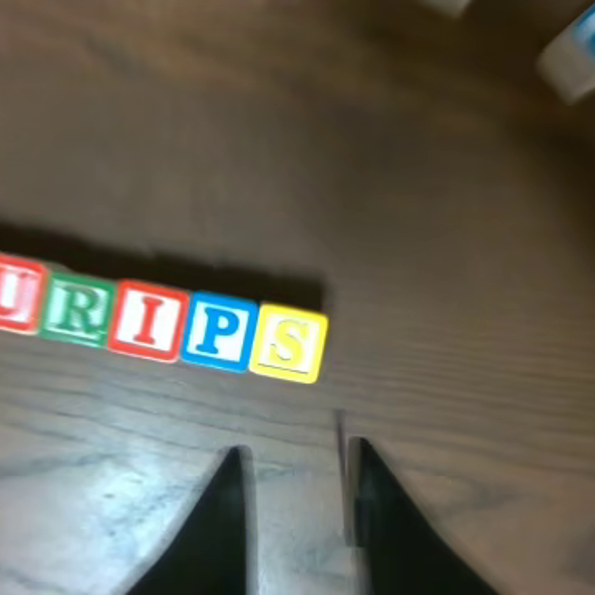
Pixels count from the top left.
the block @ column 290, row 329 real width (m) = 0.029
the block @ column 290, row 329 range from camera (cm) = 22.7
